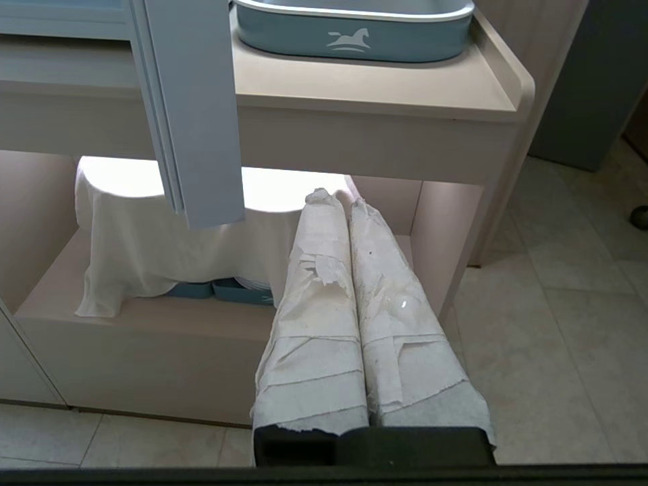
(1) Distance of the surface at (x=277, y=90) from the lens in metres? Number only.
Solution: 0.5
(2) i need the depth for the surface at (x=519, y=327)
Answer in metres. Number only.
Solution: 1.4
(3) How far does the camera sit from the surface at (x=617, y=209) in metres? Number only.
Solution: 1.8
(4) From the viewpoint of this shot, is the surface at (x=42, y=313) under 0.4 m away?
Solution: No.
